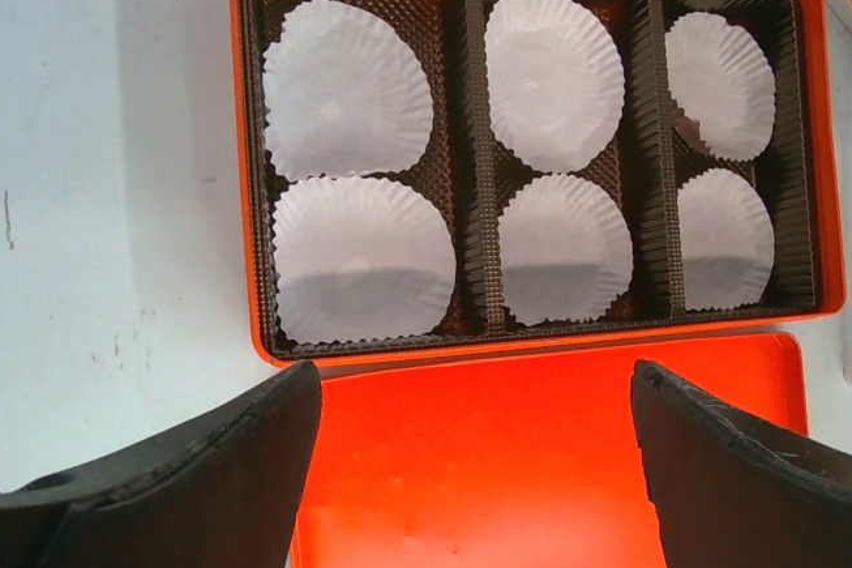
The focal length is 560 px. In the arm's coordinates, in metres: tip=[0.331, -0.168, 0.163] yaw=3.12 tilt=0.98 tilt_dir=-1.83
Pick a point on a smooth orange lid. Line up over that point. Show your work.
Smooth orange lid: at (512, 487)
Spot straight below the gripper: (402, 359)
Gap right in the image ≈ 0.073 m
Gap up in the image ≈ -0.074 m
Image right, in the arm's axes = (cos(yaw), sin(yaw)) = (cos(3.12), sin(3.12)) = (-1.000, 0.022)
Image up, in the arm's axes = (-sin(yaw), cos(yaw)) = (-0.022, -1.000)
Move = gap right × image right + gap up × image up = 0.073 × (-1.000, 0.022) + (-0.074) × (-0.022, -1.000) = (-0.071, 0.076) m
Goal = tip + move = (0.331, -0.168) + (-0.071, 0.076) = (0.260, -0.092) m
Length of the move = √((-0.071)² + 0.076²) = 0.104 m
Lined up before moving (within 0.02 m)? 0.104 ≥ 0.02, so no
